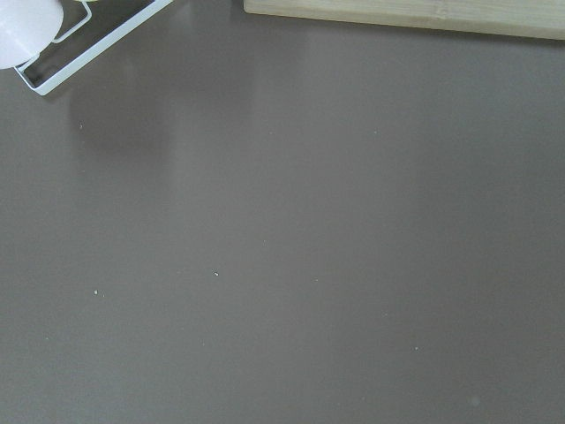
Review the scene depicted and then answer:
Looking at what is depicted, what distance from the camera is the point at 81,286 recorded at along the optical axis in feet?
1.225

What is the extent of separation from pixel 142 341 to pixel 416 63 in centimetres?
36.8

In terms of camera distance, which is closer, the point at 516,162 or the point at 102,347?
the point at 102,347

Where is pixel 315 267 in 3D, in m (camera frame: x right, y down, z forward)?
(0.030, 0.049, 0.382)

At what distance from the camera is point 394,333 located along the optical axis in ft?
1.246

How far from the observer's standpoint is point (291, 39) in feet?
1.300

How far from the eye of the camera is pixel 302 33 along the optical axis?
397 mm

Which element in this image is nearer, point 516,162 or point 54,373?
point 54,373

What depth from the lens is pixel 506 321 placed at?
15.11 inches

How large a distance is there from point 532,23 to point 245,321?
39.1cm

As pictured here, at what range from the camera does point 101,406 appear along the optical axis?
1.203 ft

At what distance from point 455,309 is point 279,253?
0.567ft

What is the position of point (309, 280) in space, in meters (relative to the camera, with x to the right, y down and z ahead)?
(0.025, 0.061, 0.381)

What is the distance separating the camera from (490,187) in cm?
39.2

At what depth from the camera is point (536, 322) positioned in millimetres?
385

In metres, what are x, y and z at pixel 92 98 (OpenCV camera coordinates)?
(-0.179, -0.109, 0.386)

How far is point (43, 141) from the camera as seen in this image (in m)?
0.381

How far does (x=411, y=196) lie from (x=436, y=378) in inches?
6.68

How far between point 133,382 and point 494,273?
13.69 inches

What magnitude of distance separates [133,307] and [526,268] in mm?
368
